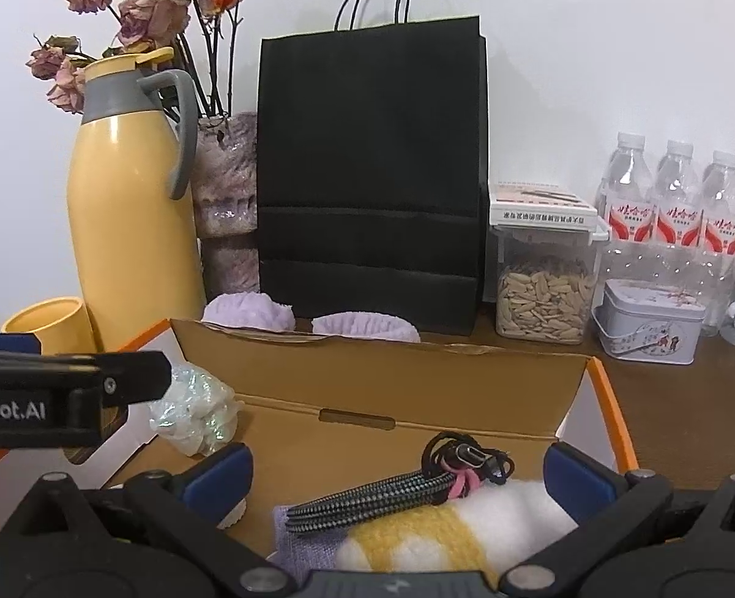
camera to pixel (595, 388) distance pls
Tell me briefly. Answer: 24.1 cm or so.
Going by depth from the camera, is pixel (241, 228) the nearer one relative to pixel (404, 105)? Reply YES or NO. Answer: NO
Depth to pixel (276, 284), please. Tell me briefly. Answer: 53.1 cm or so.
